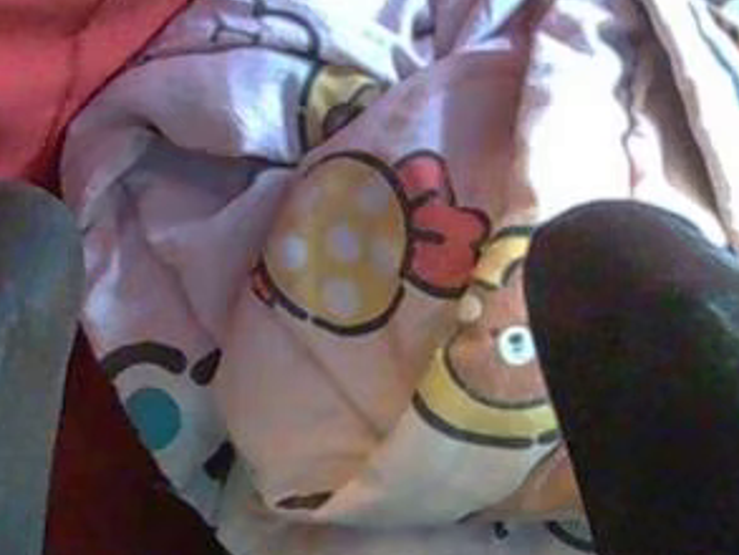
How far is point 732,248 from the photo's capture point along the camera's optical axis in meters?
0.30

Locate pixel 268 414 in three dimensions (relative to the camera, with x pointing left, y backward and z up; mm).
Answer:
(28, -274, -36)

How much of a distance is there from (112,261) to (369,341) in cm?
8.6

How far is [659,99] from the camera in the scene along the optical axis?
308 mm

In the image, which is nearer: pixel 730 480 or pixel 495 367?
pixel 730 480

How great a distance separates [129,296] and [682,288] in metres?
0.23

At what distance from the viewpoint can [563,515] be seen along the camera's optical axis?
265mm

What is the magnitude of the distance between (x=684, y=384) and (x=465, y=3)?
0.28 metres

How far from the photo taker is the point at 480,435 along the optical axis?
0.25m

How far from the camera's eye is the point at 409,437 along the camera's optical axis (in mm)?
249

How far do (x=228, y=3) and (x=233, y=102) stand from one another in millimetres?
35

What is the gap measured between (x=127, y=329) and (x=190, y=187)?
47 millimetres

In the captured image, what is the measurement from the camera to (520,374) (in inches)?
9.79

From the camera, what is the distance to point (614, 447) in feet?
0.29

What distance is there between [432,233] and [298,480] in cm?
7.3

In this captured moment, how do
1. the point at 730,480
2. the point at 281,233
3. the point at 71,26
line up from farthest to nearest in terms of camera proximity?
the point at 281,233 → the point at 71,26 → the point at 730,480

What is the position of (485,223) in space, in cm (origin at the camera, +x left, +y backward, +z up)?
(-2.8, -26.6, 1.4)

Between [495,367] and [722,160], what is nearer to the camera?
[495,367]

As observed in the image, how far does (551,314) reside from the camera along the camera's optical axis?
104 mm

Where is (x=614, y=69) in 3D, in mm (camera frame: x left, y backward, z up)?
(-69, -299, 60)

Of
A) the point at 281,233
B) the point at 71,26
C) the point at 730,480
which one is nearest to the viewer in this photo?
the point at 730,480

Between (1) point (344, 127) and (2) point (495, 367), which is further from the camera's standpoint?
(1) point (344, 127)

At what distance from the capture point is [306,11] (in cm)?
30.7
